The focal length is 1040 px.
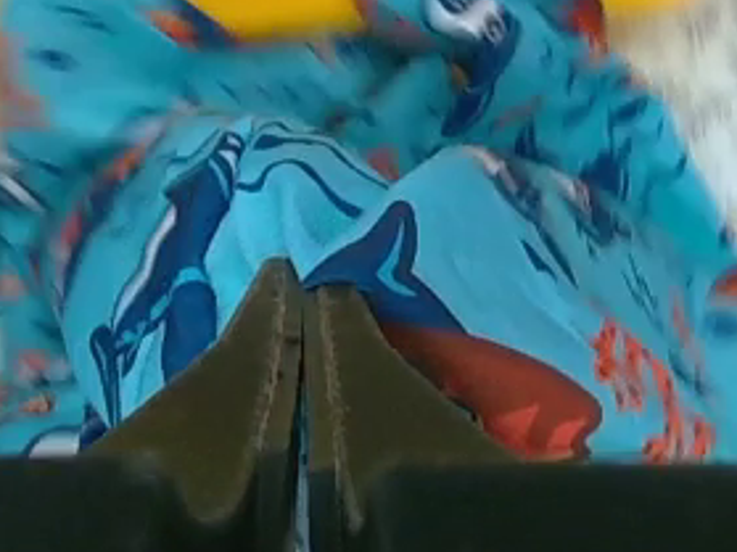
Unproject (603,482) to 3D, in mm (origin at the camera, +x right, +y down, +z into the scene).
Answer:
(8, 7, 35)

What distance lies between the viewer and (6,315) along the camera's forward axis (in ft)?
1.559

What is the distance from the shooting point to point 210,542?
45mm

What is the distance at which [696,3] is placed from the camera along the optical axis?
1.411 ft

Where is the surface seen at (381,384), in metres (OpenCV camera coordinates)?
(0.001, 0.010, 0.098)

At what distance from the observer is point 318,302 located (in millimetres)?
122

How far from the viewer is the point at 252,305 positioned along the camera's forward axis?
0.399 ft

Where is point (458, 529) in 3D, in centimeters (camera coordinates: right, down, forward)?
(0.3, 0.8, 3.4)

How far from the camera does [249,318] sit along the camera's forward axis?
116 mm

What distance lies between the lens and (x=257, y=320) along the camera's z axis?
115 mm

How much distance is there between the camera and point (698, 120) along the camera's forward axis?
427mm

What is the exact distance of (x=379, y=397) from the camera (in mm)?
94
